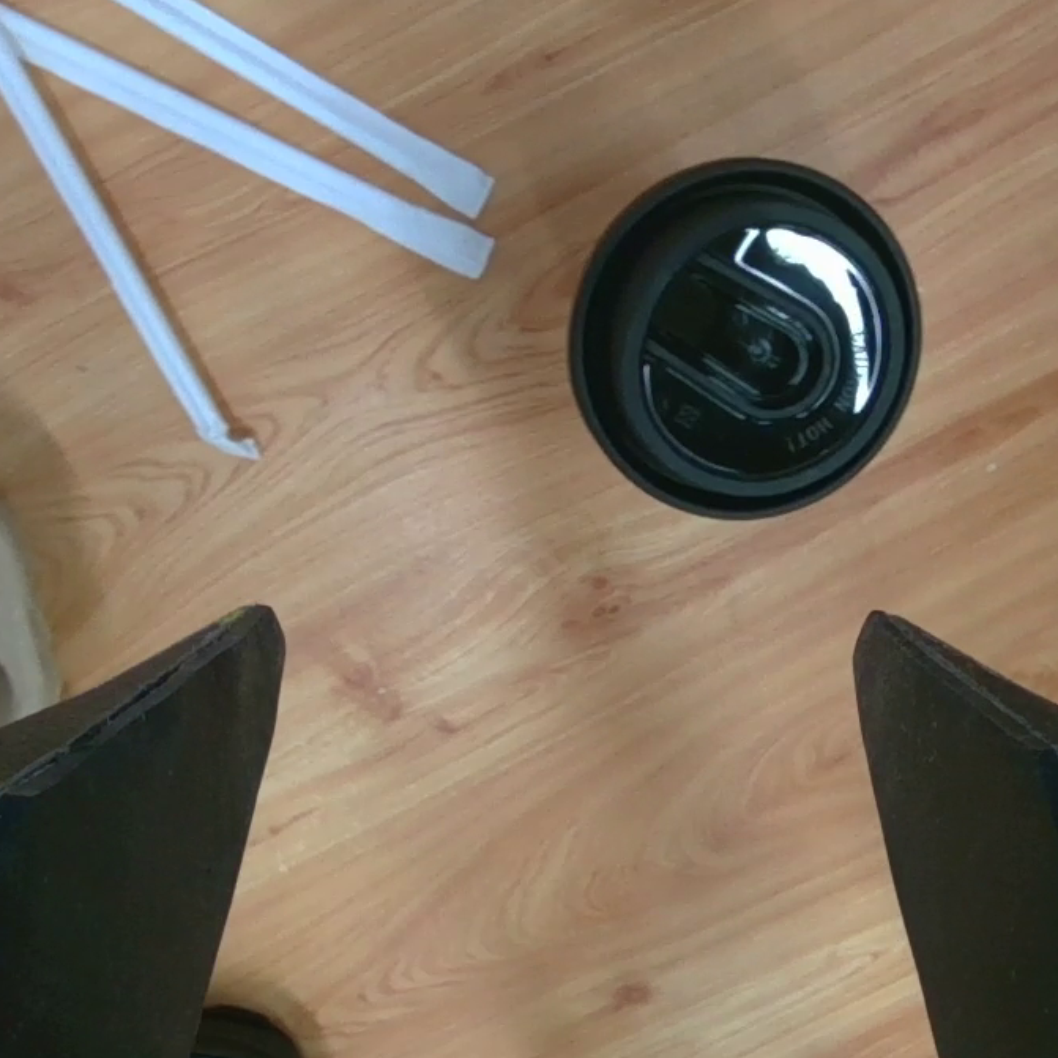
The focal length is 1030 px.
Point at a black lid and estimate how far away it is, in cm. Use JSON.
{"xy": [743, 314], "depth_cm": 24.2}
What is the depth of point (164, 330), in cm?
32.6
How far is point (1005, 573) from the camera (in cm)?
37.8
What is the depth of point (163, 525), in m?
0.349
